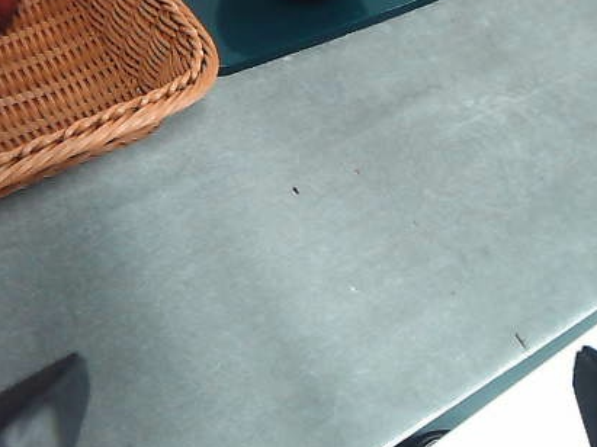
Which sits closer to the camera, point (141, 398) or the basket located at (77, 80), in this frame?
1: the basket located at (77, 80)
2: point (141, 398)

2

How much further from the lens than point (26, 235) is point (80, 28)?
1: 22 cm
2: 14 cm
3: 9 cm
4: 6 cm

4

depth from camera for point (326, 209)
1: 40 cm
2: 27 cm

1

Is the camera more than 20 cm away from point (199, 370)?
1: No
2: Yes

2

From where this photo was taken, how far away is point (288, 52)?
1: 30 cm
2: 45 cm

2

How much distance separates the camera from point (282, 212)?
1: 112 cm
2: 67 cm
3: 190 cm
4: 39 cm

4

